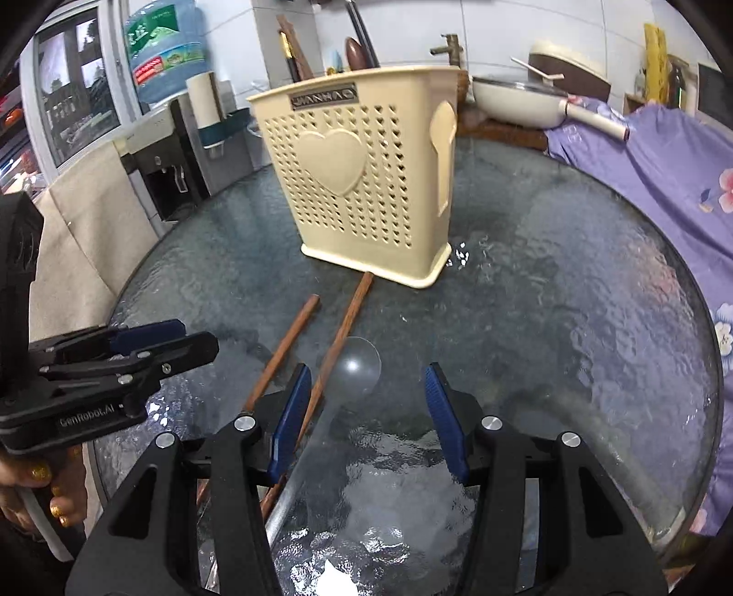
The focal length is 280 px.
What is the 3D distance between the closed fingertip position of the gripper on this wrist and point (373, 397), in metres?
0.038

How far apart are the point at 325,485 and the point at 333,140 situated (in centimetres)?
20.0

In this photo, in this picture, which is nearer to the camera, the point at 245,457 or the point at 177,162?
the point at 245,457

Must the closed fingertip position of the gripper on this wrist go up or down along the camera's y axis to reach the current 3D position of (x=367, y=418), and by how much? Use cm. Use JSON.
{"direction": "down", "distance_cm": 3.4}

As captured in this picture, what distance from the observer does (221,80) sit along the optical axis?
26.08 inches

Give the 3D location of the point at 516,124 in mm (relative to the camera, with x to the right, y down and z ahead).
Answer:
(396, -448, 561)

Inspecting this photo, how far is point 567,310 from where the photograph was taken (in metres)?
0.177

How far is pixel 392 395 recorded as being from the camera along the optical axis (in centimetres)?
15.8

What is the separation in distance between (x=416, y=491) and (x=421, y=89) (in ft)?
0.660

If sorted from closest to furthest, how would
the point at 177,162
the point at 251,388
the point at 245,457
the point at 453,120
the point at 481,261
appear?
the point at 245,457 → the point at 453,120 → the point at 251,388 → the point at 481,261 → the point at 177,162

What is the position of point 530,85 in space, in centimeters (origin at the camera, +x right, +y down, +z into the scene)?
(42.0, -53.8, 47.5)

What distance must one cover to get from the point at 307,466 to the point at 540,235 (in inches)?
11.17

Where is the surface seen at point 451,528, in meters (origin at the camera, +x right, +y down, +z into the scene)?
(0.042, 0.115, 0.099)

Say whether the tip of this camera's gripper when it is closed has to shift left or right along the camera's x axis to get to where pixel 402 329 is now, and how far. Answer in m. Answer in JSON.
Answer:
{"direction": "right", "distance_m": 0.024}

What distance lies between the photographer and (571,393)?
0.134 m

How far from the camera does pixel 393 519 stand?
107mm

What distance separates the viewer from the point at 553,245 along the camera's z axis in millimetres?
231

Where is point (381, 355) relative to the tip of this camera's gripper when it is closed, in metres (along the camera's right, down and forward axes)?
(0.009, 0.002, 0.049)

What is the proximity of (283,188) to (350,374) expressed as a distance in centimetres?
15.8

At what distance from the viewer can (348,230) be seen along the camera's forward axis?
0.214 m

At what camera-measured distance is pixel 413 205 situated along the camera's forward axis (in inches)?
6.53

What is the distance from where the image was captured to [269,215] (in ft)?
1.136

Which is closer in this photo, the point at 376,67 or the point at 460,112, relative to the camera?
the point at 376,67

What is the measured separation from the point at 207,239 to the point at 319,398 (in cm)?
29.0

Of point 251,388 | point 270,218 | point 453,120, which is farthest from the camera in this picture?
point 270,218

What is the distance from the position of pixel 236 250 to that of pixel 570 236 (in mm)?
372
